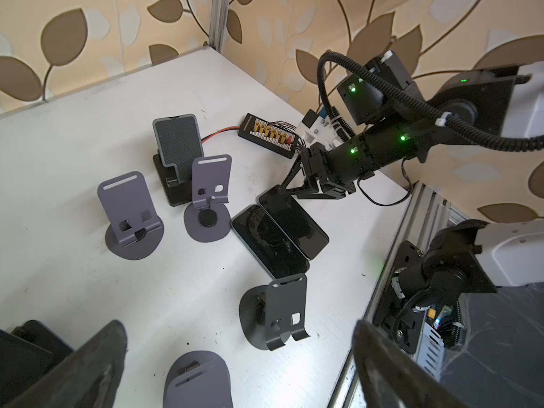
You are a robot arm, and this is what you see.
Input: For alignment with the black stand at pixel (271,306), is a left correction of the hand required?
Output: no
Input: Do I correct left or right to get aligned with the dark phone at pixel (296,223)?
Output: From what I can see, right.
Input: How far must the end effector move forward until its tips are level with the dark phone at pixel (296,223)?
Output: 31.6 cm.
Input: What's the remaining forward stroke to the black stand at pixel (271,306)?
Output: About 12.9 cm, forward only.
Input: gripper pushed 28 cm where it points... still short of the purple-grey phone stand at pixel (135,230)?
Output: no
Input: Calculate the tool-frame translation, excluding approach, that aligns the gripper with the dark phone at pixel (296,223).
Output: The in-plane displacement from the gripper axis to the dark phone at pixel (296,223) amounts to 10.9 cm right and 14.5 cm down.
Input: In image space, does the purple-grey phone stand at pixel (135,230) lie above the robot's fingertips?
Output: Yes.
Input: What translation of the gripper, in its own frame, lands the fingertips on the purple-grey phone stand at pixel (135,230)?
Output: It's 14.6 cm left, 8.8 cm down and 20.6 cm forward in the gripper's frame.
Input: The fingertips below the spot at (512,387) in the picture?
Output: No.
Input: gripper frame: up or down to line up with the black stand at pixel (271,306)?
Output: In the tool frame, the vertical direction toward the black stand at pixel (271,306) is down.
